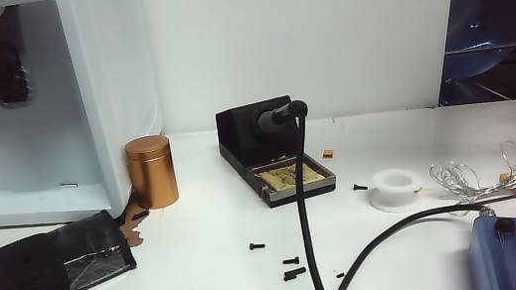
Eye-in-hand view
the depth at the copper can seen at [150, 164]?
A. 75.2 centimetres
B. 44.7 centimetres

B. 44.7 centimetres

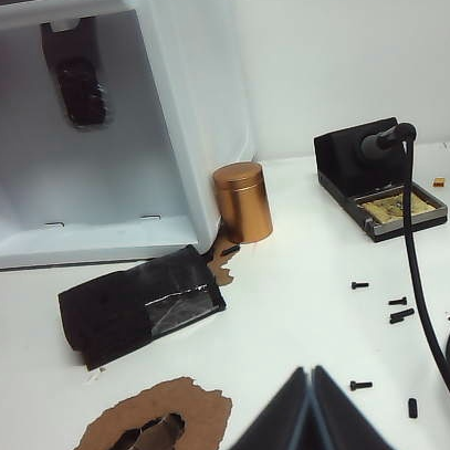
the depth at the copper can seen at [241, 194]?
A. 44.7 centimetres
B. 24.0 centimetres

A. 44.7 centimetres

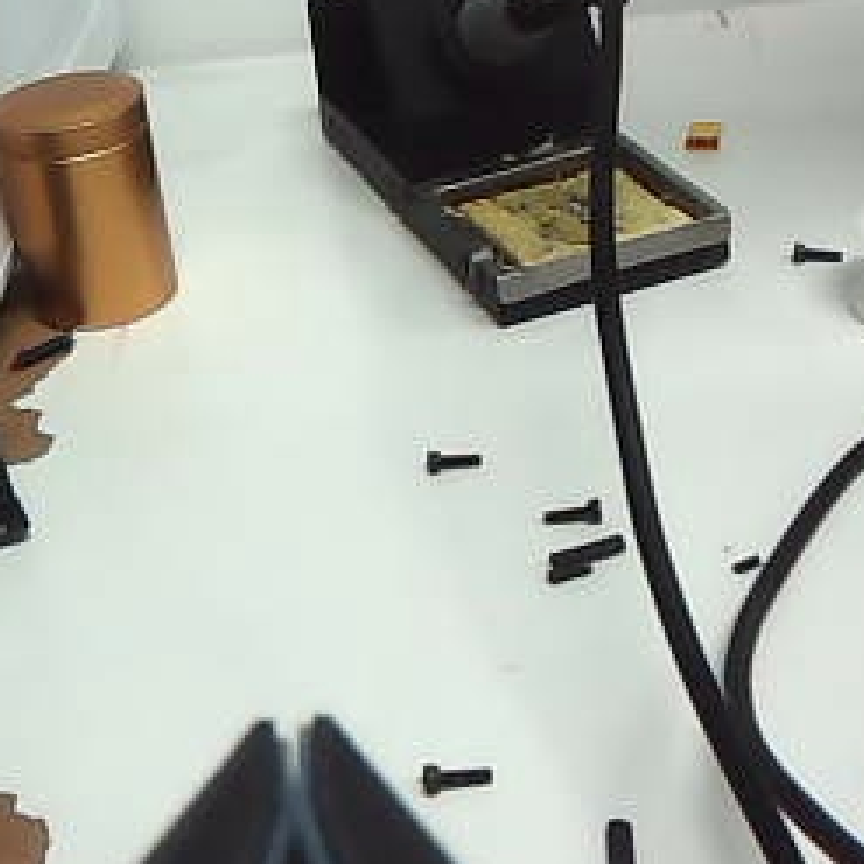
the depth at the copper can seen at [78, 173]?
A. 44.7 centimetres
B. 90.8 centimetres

A. 44.7 centimetres

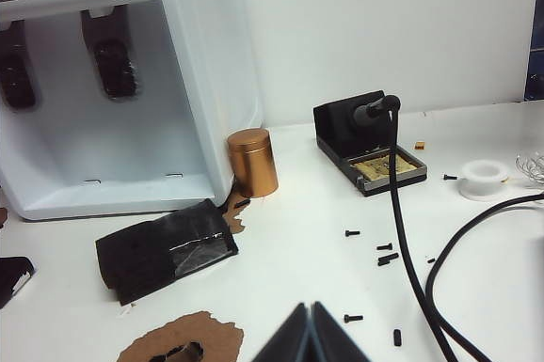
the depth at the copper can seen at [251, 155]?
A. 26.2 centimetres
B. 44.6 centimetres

B. 44.6 centimetres

